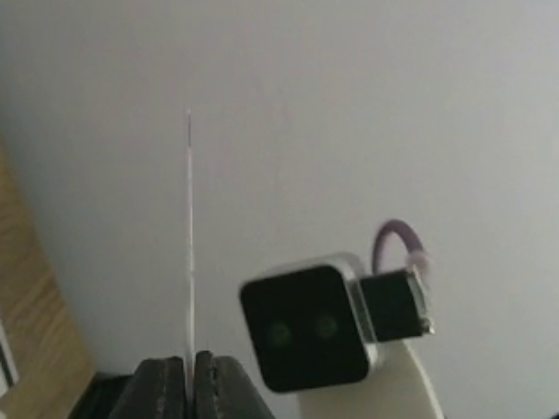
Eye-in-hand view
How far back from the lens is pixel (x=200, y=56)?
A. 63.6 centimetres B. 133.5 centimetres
A

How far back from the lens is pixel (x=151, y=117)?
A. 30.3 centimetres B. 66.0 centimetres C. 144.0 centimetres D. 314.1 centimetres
B

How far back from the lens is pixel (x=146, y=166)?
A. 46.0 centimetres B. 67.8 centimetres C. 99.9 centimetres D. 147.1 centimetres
B

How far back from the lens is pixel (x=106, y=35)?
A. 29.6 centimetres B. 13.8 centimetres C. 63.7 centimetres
C

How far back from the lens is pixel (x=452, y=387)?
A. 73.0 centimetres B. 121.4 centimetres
A

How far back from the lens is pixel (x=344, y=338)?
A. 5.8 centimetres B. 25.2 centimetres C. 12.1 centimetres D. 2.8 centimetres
B

